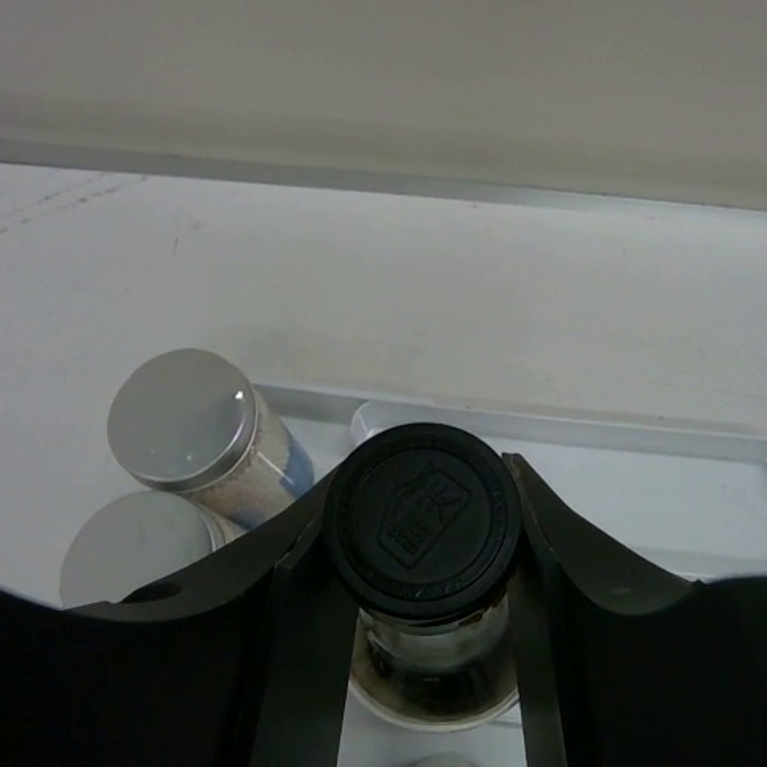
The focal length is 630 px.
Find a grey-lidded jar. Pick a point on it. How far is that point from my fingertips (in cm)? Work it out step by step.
Where the fingertips would meet: at (434, 470), depth ≈ 14.9 cm
Grey-lidded jar: at (194, 432), depth ≈ 24.7 cm
Ahead = object depth - fingertip depth = 24.7 - 14.9 = 9.8 cm
Right of the fingertips ≈ -9.8 cm
Down from the fingertips ≈ -0.2 cm
Total distance = √(ahead² + right² + down²) = √(9.8² + (-9.8)² + (-0.2)²) = 13.9 cm
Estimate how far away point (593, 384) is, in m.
0.415
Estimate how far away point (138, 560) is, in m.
0.227
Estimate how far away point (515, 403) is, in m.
0.411
